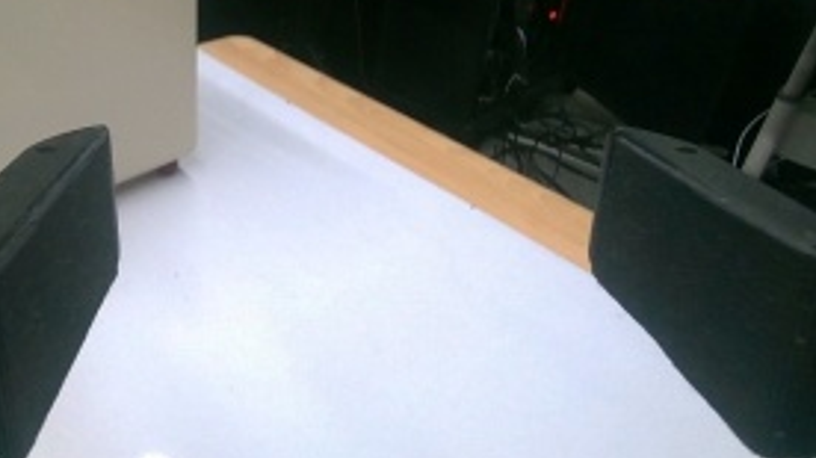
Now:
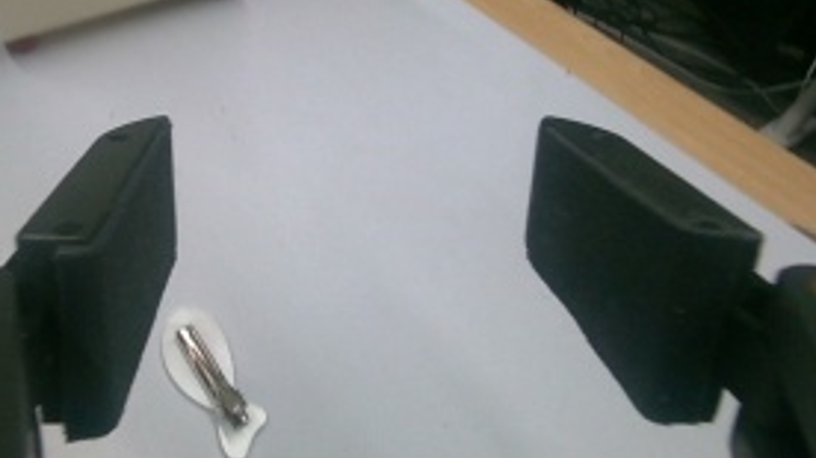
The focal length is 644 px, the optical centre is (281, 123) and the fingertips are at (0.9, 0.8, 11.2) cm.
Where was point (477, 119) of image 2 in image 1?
[396, 256]
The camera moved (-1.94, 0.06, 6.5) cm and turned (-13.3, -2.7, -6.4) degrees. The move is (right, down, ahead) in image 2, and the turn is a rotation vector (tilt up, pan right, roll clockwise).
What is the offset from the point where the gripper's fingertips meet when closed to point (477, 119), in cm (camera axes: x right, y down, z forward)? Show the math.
In image 1: (396, 256)
Lens distortion: small
With the camera's turn undone = (396, 256) rotated by (13.3, 2.7, 6.4) degrees = (418, 119)
Parallax in x = 418 - 477 = -59 px
Pixels from centre = 418 - 281 = 137 px
Depth = (focal length × move right - pixels from centre × move ahead) / parallax = (644 × (-1.94) - 137 × 6.5) / (-59) = (-1249.36 - 890.5) / (-59) = -2139.86 / (-59) = 36.3 cm
Right of the camera = (x - centre x) × depth / focal length = (477 - 281) × 36.3 / 644 = 11.0 cm
Down from the camera = (y - centre y) × depth / focal length = (119 - 123) × 36.3 / 644 = -0.2 cm
From the fingertips = (right, down, depth) - fingertips = (11.0, -0.2, 36.3) - (0.9, 0.8, 11.2) = (10.1, -1.0, 25.1) cm
Between the fingers? no
